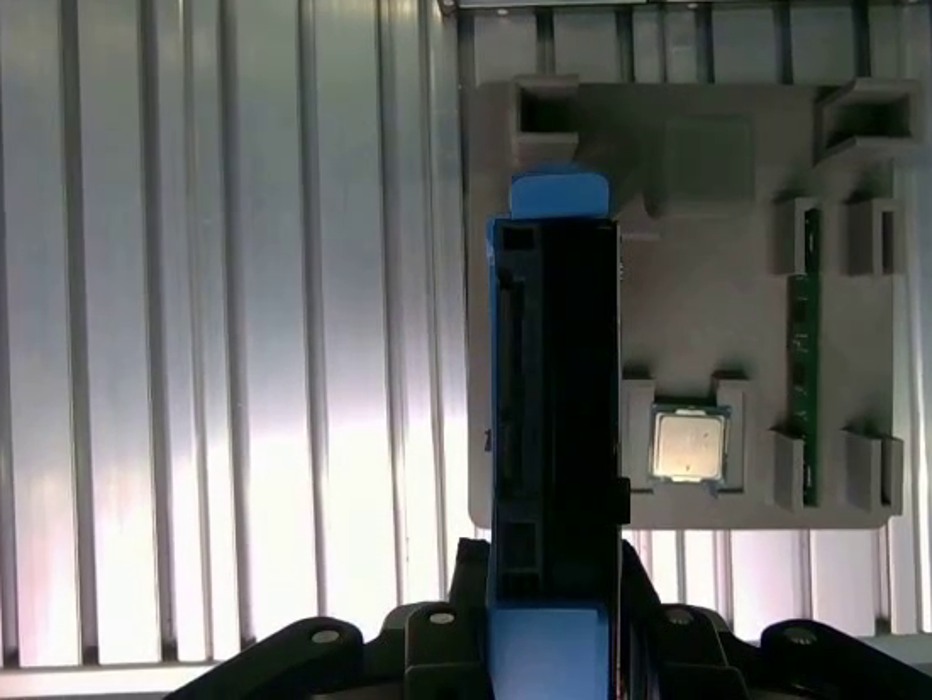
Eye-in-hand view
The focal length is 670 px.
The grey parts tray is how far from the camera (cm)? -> That's 33 centimeters.
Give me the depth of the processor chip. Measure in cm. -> I'd estimate 31 centimeters.
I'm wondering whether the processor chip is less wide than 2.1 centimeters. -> no
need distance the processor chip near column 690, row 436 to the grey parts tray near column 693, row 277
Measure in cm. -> Around 8 centimeters, point to point.
